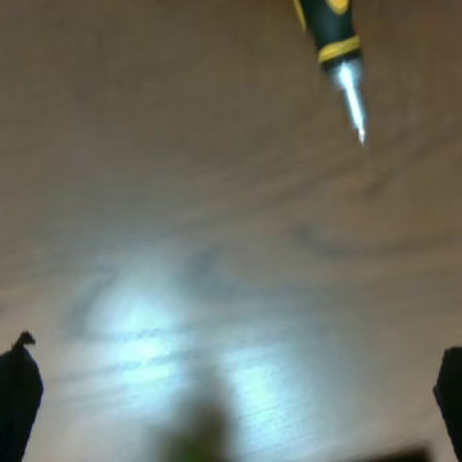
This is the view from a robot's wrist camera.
### From the yellow-and-black screwdriver at pixel (339,68), is the gripper toward the left or right edge of the image?
left

### Which way do you shift the gripper sideways to widen the gap between it and the yellow-and-black handle at pixel (329,25)?
left

### If the gripper moves 280 millimeters forward, will its fingertips overshoot the yellow-and-black handle at pixel (329,25)? (Y/N)
Y.

